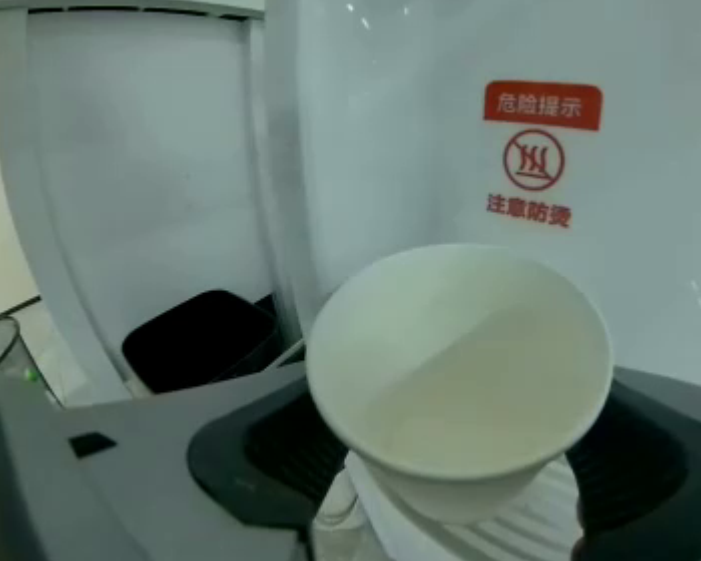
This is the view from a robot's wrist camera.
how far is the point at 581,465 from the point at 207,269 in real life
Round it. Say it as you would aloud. twenty-five inches
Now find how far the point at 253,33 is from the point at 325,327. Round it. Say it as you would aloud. twenty-three inches
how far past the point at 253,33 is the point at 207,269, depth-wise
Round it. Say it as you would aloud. six inches
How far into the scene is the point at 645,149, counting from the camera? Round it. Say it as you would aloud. five inches
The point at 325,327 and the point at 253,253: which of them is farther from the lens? the point at 253,253
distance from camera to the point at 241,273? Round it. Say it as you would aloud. twenty-six inches
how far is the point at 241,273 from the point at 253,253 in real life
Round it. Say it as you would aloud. two inches
